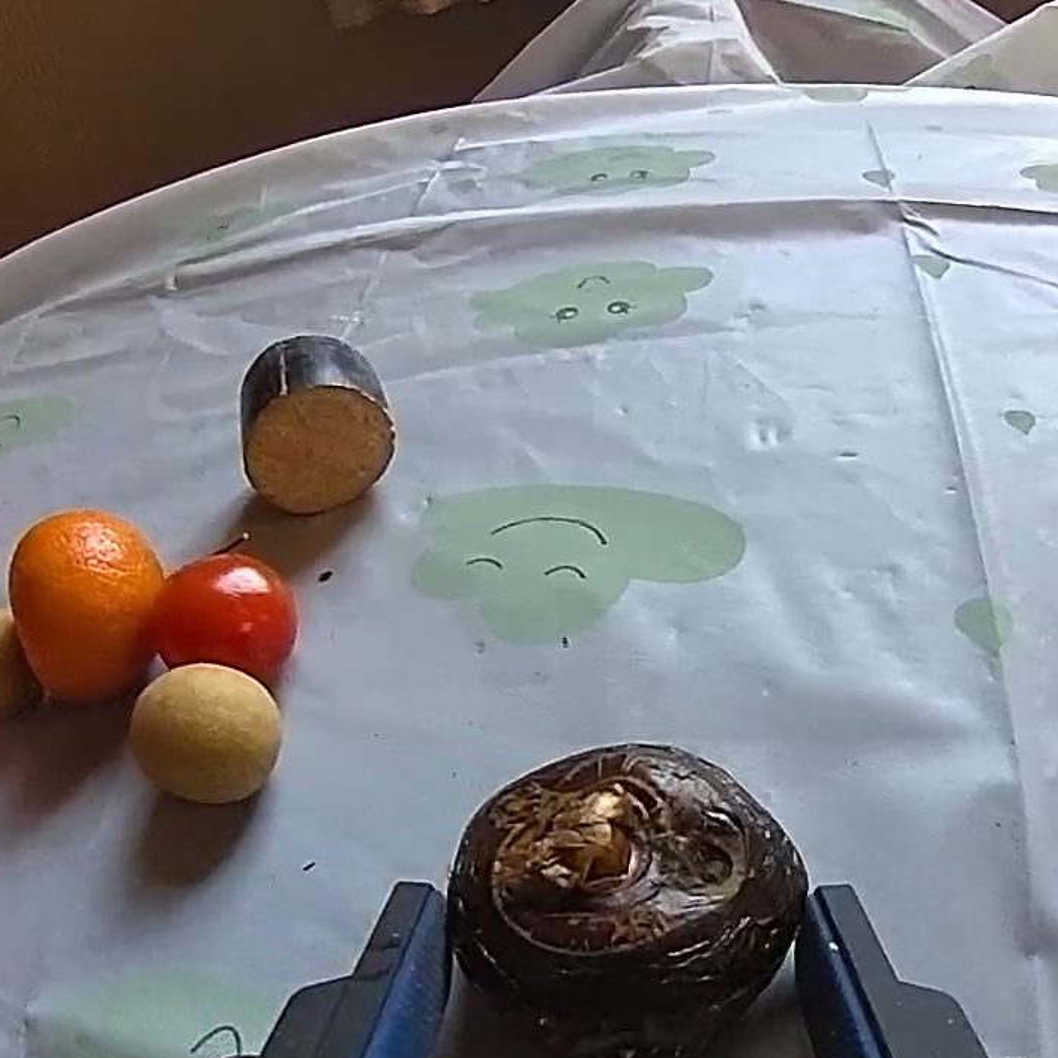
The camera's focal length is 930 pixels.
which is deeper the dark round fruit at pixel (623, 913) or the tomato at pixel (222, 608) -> the tomato
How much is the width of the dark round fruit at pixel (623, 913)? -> 0.042 metres
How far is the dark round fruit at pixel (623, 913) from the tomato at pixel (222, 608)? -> 0.104 metres
